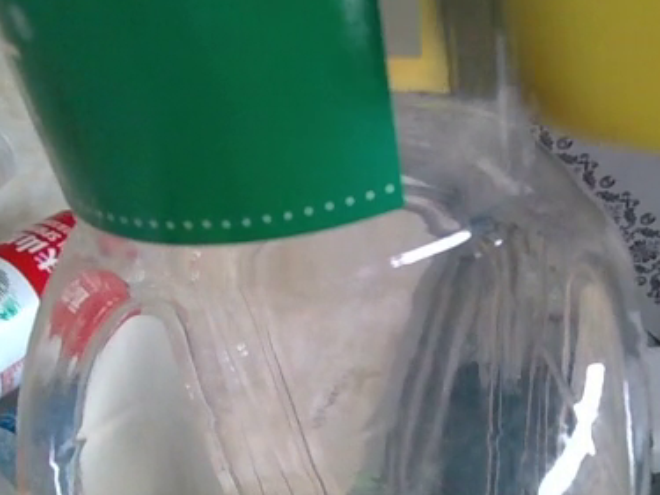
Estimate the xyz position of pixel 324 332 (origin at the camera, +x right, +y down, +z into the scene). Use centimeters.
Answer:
(0.0, 0.8, 6.9)

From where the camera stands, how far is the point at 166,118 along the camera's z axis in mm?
56

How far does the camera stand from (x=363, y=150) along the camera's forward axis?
0.060m

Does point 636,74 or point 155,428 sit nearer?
point 636,74

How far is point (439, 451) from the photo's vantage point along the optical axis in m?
0.066

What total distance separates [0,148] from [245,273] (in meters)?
0.343

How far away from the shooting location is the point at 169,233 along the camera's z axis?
61 millimetres

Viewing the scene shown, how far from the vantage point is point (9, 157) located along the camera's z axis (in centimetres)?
37.3

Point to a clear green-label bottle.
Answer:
[345, 397]

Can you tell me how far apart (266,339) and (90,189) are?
2.1 cm

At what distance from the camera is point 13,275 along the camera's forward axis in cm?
31.4

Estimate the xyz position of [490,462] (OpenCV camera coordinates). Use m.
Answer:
(0.016, 0.021, 0.067)

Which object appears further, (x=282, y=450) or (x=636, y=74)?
(x=282, y=450)

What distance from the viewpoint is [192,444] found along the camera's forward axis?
7.0 cm

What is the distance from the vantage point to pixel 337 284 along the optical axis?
0.068 m
